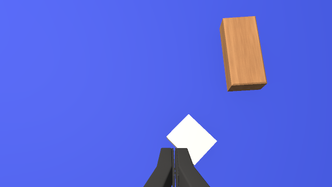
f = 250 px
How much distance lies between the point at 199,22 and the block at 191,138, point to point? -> 137 millimetres
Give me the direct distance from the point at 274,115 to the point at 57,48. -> 248 millimetres
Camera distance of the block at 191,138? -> 229 millimetres
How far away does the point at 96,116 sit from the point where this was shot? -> 259 millimetres
